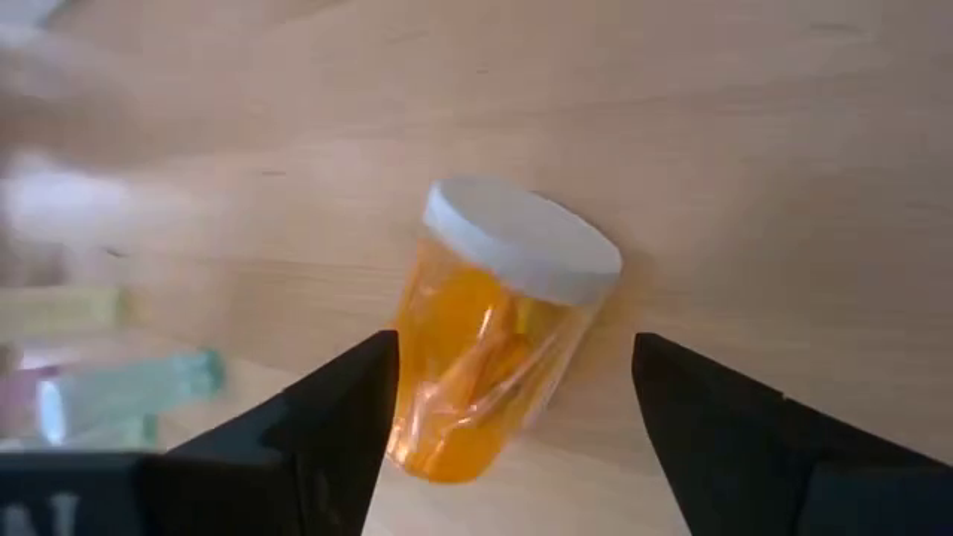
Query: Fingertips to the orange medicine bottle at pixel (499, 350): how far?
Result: approx 0.6cm
